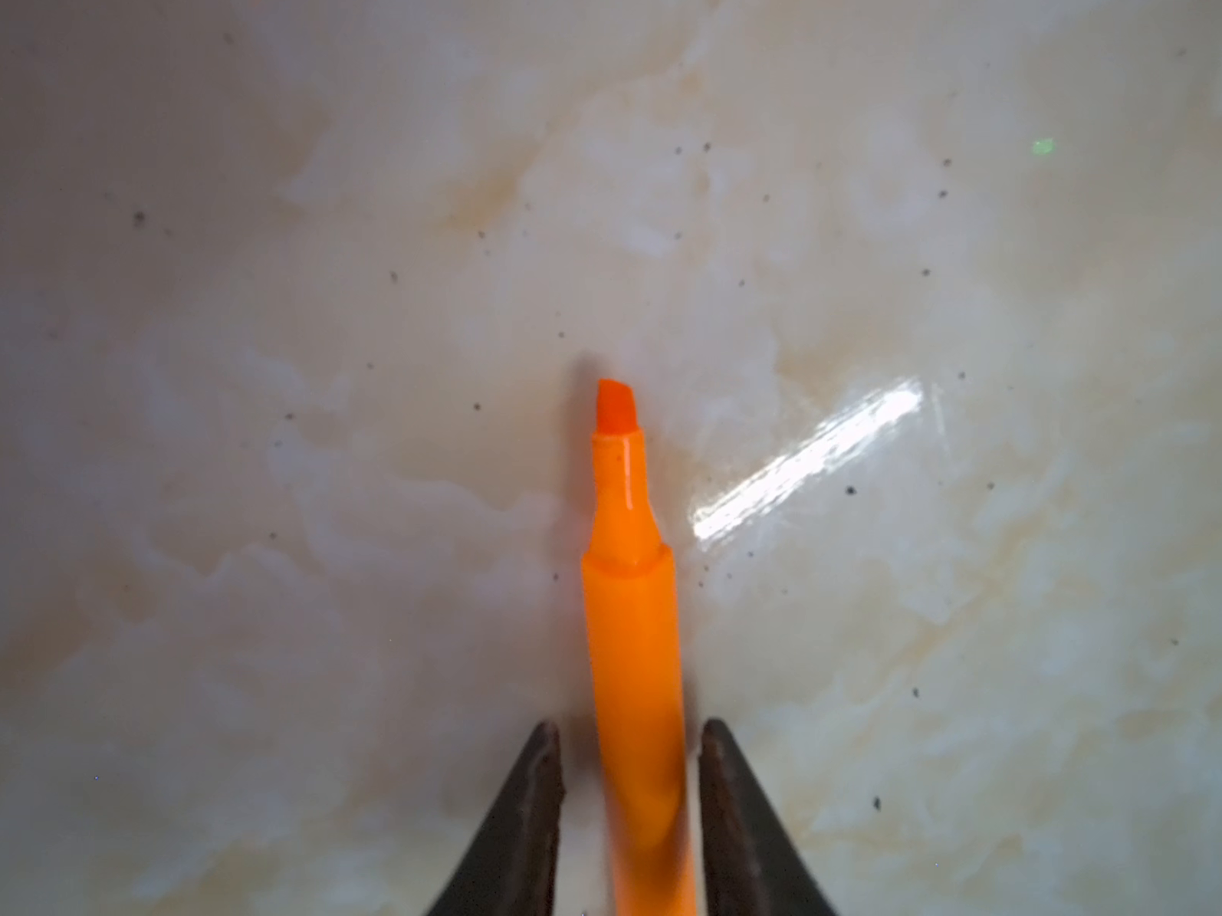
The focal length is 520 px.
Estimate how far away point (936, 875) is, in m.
0.118
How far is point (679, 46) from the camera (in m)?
0.073
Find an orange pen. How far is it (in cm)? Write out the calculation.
Pixel: (629, 556)
Endpoints: (589, 651), (679, 645)
Apparent size = sqrt((679 - 589)^2 + (651 - 645)^2) = 90 px
Physical size ≈ 1.4 cm
Distance from the camera = focal length * physical size / apparent size = 520 * 1.4 / 90 = 8.1 cm
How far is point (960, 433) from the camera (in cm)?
9.3
